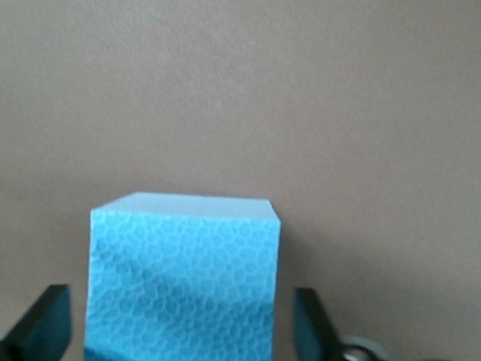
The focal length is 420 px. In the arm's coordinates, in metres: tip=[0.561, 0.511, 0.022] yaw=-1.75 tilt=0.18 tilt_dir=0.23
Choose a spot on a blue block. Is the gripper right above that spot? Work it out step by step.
Blue block: at (180, 298)
Going straight down, the gripper lands at: (185, 300)
Gap right in the picture ≈ 0.002 m
Gap up in the picture ≈ 0.011 m
Picture right, in the arm's axes = (cos(yaw), sin(yaw)) = (cos(-1.75), sin(-1.75)) = (-0.178, -0.984)
Picture up, in the arm's axes = (-sin(yaw), cos(yaw)) = (0.984, -0.178)
Move = gap right × picture right + gap up × picture up = 0.002 × (-0.178, -0.984) + 0.011 × (0.984, -0.178) = (0.010, -0.004) m
New position = tip + move = (0.561, 0.511) + (0.010, -0.004) = (0.571, 0.507) m
Distance to move = √(0.010² + (-0.004)²) = 0.011 m
Lined up (within 0.02 m)? 0.011 < 0.02, so yes
